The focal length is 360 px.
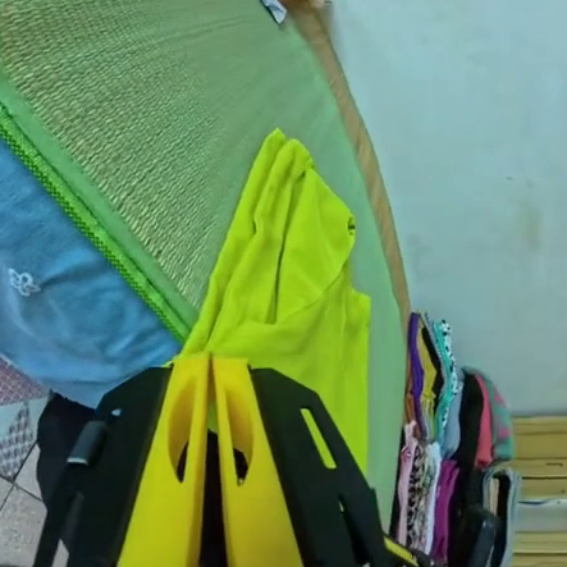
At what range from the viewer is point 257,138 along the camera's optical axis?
442 millimetres

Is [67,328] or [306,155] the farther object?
[306,155]

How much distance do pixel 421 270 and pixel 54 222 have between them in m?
1.52

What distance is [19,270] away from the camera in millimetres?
190

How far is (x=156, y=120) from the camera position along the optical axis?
26.8cm

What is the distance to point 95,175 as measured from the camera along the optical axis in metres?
0.20

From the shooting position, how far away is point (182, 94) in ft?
1.01

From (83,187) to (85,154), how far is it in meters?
0.02

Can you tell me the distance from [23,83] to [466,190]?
137.9 cm

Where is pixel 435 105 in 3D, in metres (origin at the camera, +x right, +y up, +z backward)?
(0.512, 0.601, -1.103)

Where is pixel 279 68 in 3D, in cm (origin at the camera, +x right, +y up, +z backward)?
(0.8, 38.6, -60.1)

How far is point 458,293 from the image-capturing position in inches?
60.11

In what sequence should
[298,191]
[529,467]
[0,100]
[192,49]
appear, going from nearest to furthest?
[0,100] → [192,49] → [298,191] → [529,467]

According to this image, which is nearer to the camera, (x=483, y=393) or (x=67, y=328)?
(x=67, y=328)

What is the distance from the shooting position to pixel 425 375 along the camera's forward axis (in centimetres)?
125.1

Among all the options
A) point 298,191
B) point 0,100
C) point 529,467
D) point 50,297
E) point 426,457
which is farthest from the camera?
point 529,467

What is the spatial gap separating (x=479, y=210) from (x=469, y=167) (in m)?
0.18

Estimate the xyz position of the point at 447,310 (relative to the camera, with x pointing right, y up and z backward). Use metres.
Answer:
(0.757, -0.093, -1.594)

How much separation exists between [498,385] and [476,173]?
1185 mm

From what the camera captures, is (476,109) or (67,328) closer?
(67,328)

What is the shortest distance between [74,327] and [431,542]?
1.04 meters

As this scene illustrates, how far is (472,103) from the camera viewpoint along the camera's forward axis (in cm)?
105.6

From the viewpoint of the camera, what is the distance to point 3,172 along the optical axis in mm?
159
